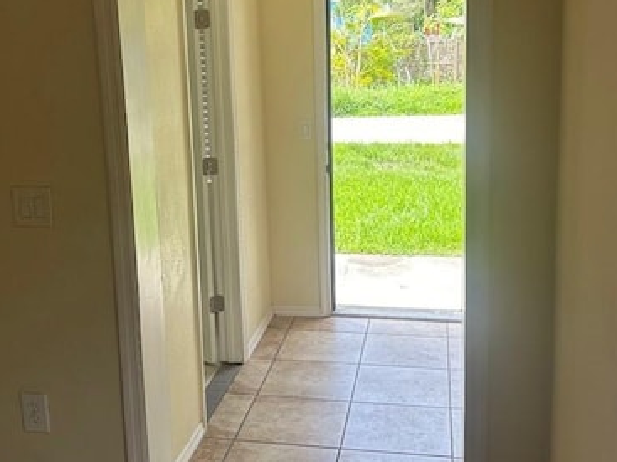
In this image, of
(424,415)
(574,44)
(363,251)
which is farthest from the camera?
(363,251)

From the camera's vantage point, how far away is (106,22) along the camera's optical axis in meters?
1.91

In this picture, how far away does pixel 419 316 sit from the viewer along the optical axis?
432cm

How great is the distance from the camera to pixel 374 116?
444 cm

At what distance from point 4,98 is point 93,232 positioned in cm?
46

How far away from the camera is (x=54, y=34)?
6.36 ft

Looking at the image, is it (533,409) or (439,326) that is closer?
(533,409)

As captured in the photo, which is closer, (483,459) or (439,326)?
(483,459)

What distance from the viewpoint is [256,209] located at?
3.97 meters

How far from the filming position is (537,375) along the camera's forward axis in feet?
6.56

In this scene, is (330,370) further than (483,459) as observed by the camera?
Yes

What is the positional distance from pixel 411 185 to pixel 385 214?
286 mm

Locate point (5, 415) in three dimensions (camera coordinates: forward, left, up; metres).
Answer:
(2.26, 0.96, -0.58)

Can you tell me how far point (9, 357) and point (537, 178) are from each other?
1.63 meters

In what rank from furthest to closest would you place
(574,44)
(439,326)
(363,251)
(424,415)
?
(363,251) → (439,326) → (424,415) → (574,44)

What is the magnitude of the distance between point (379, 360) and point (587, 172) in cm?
235

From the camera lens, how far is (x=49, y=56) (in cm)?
196

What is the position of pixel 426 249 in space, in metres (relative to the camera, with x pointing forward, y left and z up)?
(5.19, -0.82, -0.12)

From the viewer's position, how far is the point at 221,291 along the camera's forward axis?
11.8 feet

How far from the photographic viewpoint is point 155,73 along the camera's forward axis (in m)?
2.40

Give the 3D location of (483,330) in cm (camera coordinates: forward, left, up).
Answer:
(198, -46, -26)

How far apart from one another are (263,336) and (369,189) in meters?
1.30

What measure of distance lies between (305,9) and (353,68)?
0.51 metres
